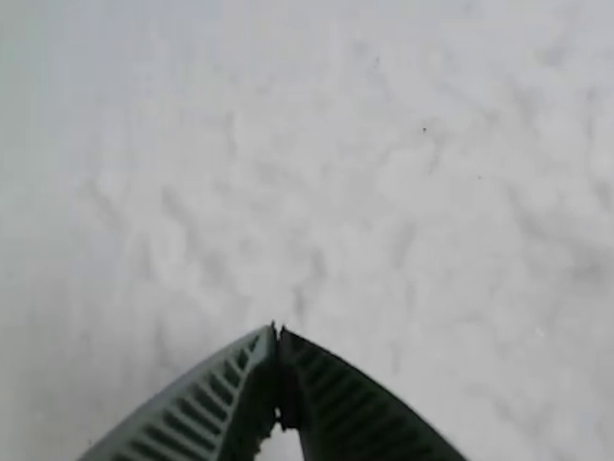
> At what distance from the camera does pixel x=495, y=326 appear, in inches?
5.9
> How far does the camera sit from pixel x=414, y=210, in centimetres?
16.2
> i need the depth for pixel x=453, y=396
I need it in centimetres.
14.7
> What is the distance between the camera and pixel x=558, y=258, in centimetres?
15.2
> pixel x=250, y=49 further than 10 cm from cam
yes
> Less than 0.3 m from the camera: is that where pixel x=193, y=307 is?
yes
